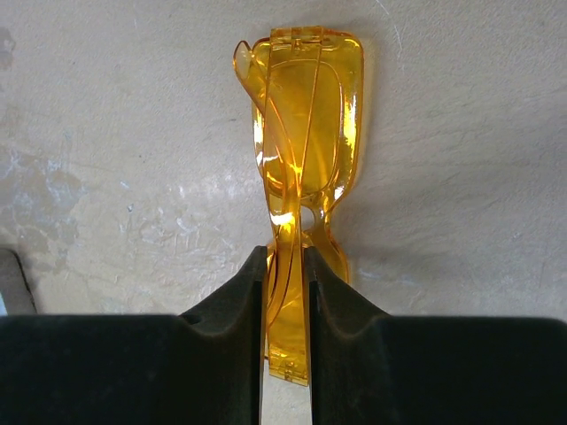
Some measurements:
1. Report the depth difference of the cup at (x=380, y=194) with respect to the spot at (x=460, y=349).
The camera can't see the cup from here.
